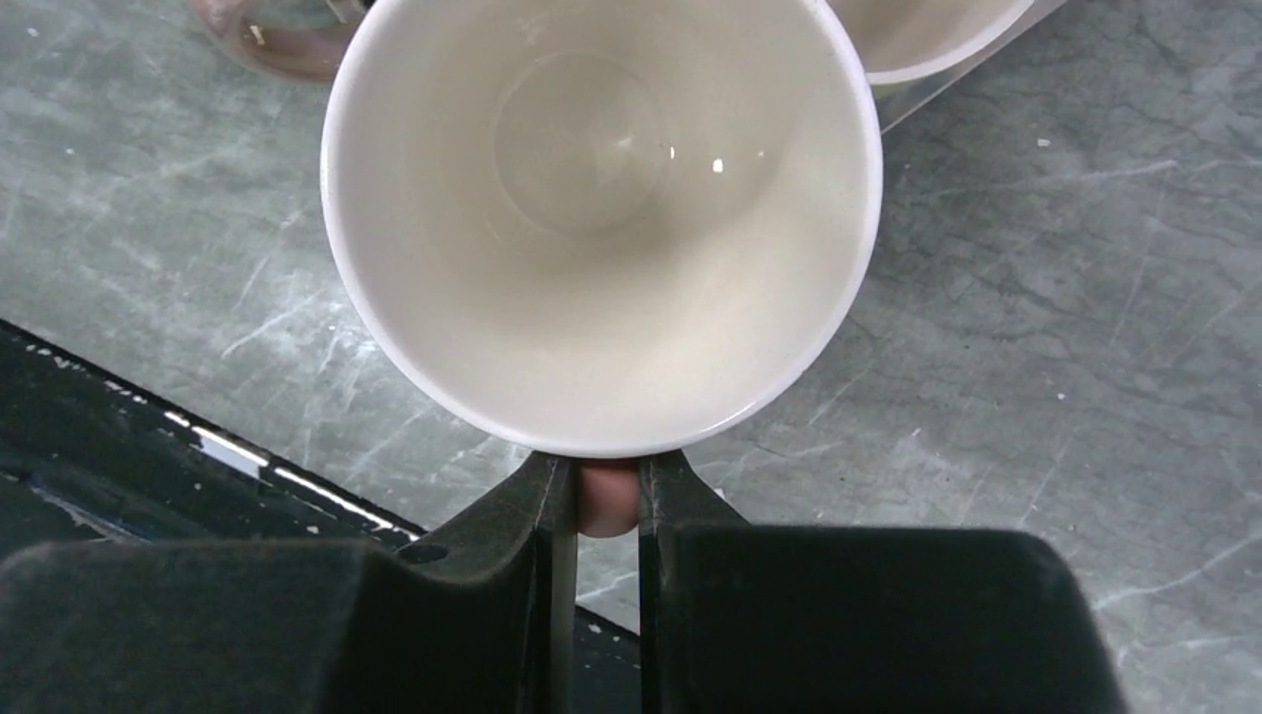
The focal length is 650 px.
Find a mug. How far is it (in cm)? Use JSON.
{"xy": [601, 159], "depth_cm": 15.3}
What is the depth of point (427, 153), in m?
0.11
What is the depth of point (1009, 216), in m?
0.24
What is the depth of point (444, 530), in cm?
8.4
